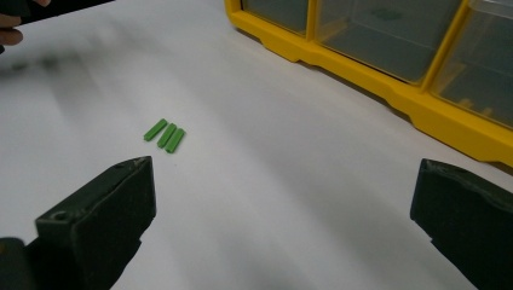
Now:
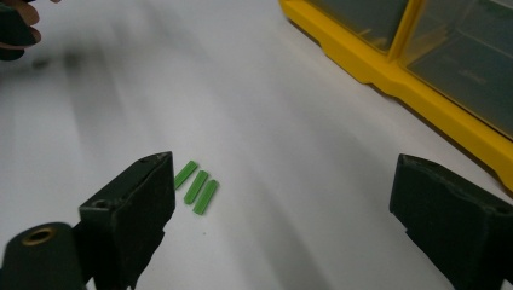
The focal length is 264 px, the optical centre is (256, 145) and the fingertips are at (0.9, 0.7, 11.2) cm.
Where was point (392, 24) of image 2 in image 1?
[305, 14]
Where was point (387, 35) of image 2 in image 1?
[303, 24]
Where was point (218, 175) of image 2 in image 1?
[185, 127]
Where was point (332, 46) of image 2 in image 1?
[269, 39]
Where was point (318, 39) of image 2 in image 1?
[259, 36]
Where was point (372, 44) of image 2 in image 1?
[296, 32]
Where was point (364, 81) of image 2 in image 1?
[294, 59]
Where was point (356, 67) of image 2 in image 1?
[287, 50]
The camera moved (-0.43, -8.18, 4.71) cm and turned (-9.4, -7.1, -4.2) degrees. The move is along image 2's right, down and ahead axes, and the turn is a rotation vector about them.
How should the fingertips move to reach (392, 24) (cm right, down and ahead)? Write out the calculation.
In image 1: (305, 14)
Lens distortion: small
Corrected for the turn = (305, 14) rotated by (9.4, 7.1, 4.2) degrees = (360, -46)
Shift in y = -46 − 24 = -70 px
Pixels from centre = -46 − 145 = -191 px
Depth = (focal length × move down − pixels from centre × move ahead) ÷ shift = (264 × (-8.18) − (-191) × 4.71) ÷ (-70) = (-2159.52 − (-899.61)) ÷ (-70) = -1259.91 ÷ (-70) = 18.0 cm
Right of the camera = (x − centre x) × depth ÷ focal length = (392 − 256) × 18.0 ÷ 264 = 9.3 cm
Down from the camera = (y − centre y) × depth ÷ focal length = (24 − 145) × 18.0 ÷ 264 = -8.2 cm
From the fingertips = (right, down, depth) − fingertips = (9.3, -8.2, 18.0) − (0.9, 0.7, 11.2) = (8.4, -8.9, 6.8) cm
Would closing now pinch that exact spot? no
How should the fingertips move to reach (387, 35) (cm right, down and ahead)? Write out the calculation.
In image 1: (303, 24)
Lens distortion: small
Corrected for the turn = (303, 24) rotated by (9.4, 7.1, 4.2) degrees = (356, -33)
Shift in y = -33 − 35 = -68 px
Pixels from centre = -33 − 145 = -178 px
Depth = (focal length × move down − pixels from centre × move ahead) ÷ shift = (264 × (-8.18) − (-178) × 4.71) ÷ (-68) = (-2159.52 − (-838.38)) ÷ (-68) = -1321.14 ÷ (-68) = 19.4 cm
Right of the camera ≈ 9.8 cm
Down from the camera ≈ -8.1 cm
From the fingertips = (right, down, depth) − fingertips = (9.8, -8.1, 19.4) − (0.9, 0.7, 11.2) = (8.9, -8.8, 8.2) cm
Would closing now pinch that exact spot? no
